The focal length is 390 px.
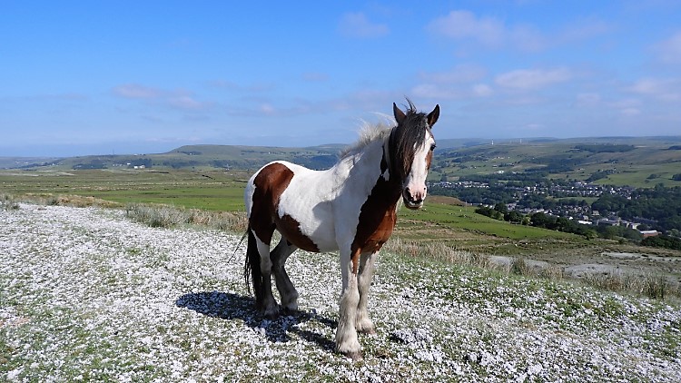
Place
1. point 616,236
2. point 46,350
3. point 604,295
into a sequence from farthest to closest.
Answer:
point 616,236
point 604,295
point 46,350

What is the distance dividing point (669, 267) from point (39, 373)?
25.4 meters

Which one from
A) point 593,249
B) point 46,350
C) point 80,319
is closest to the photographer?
point 46,350

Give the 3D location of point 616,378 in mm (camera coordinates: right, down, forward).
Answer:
(3841, 2614, 5480)

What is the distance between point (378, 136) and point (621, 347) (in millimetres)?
5574

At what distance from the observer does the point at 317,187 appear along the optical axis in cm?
609

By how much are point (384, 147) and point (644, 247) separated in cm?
3445

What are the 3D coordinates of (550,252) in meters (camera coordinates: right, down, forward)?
(15.63, 4.56, 29.23)

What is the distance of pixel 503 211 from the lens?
198ft

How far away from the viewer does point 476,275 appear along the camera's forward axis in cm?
1032

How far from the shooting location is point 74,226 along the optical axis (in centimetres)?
1443

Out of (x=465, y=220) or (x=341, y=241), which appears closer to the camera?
(x=341, y=241)

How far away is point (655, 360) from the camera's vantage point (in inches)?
245

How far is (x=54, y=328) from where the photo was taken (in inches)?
246

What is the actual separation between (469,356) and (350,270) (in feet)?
7.27

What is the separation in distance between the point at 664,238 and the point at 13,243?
4750 centimetres

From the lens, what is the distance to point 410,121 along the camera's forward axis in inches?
194

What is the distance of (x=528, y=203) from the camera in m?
78.1

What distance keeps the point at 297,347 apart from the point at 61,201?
26679 mm

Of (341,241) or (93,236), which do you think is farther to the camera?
(93,236)

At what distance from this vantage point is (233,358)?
218 inches

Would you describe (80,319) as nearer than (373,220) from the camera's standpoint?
No

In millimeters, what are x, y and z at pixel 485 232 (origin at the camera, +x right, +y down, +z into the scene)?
(15551, 4436, 42219)
